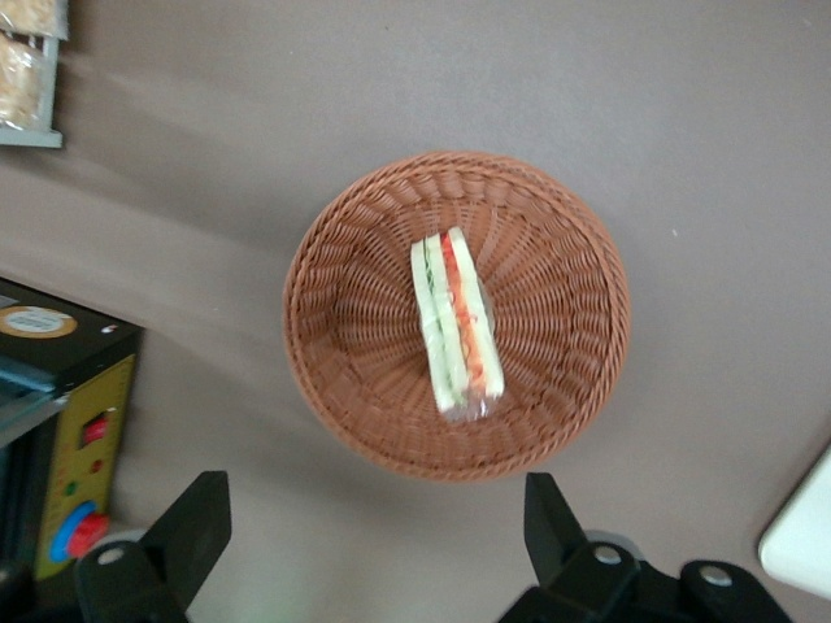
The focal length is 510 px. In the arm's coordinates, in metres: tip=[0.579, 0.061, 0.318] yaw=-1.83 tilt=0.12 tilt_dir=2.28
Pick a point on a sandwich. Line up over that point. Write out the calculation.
Sandwich: at (455, 325)
Going straight down, the gripper lands at: (422, 302)
Error right in the picture ≈ 0.025 m
Error up in the picture ≈ -0.013 m
Picture right, in the arm's axes = (cos(yaw), sin(yaw)) = (cos(-1.83), sin(-1.83)) = (-0.256, -0.967)
Picture up, in the arm's axes = (-sin(yaw), cos(yaw)) = (0.967, -0.256)
Move = error right * picture right + error up * picture up = 0.025 * (-0.256, -0.967) + (-0.013) * (0.967, -0.256) = (-0.019, -0.021) m
Target = tip + move = (0.579, 0.061) + (-0.019, -0.021) = (0.560, 0.040) m
Distance to move = sqrt((-0.019)^2 + (-0.021)^2) = 0.028 m
Lined up already (within 0.02 m)? 0.028 >= 0.02, so no
